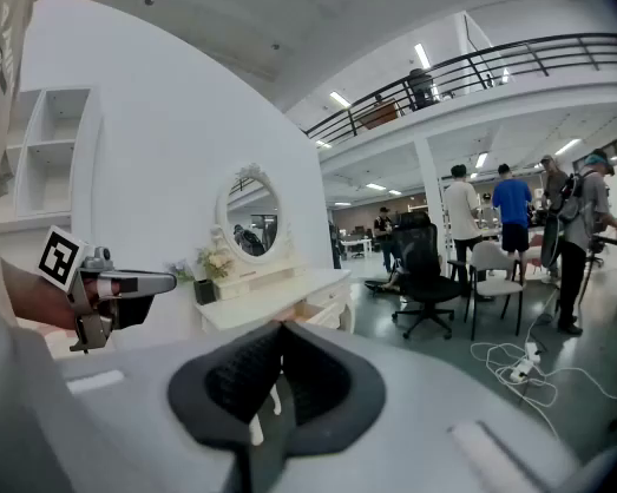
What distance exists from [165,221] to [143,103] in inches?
31.62

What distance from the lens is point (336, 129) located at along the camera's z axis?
3.712 m

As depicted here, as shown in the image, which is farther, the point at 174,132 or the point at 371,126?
the point at 371,126

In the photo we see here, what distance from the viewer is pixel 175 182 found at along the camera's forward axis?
82.6 cm

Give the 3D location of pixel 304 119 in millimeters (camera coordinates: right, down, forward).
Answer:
(-22, -4112, 4987)

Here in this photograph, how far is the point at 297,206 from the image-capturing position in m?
1.575

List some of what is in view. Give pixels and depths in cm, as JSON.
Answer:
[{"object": "open drawer", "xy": [313, 309], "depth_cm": 101.8}]

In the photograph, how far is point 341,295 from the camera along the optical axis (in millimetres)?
1233

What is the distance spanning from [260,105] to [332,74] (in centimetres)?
388.6

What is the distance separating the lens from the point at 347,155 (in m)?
3.579

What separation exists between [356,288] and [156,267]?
3167 millimetres

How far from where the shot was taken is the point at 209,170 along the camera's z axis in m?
0.984

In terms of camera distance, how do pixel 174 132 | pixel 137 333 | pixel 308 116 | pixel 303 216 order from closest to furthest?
pixel 137 333, pixel 174 132, pixel 303 216, pixel 308 116

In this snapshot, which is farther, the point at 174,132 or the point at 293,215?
the point at 293,215

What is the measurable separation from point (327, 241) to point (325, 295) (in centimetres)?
85.1

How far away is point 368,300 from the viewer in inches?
106.35

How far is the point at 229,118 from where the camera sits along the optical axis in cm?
107.3

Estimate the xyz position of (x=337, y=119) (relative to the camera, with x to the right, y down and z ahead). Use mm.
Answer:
(779, -2999, 3666)
